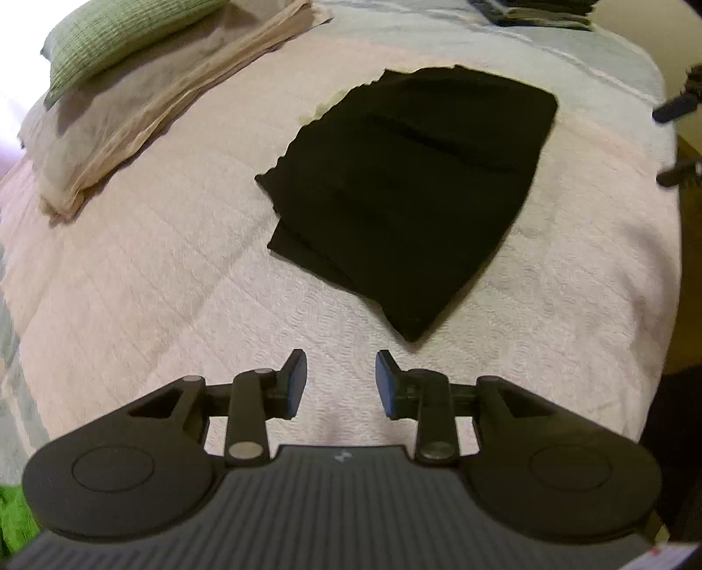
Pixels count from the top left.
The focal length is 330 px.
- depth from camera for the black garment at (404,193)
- 32.0 centimeters
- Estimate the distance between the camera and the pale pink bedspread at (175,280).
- 32.7 centimeters
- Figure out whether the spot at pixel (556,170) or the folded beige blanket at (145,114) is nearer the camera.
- the spot at pixel (556,170)
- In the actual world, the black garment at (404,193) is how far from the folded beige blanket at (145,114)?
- 47.1 centimeters
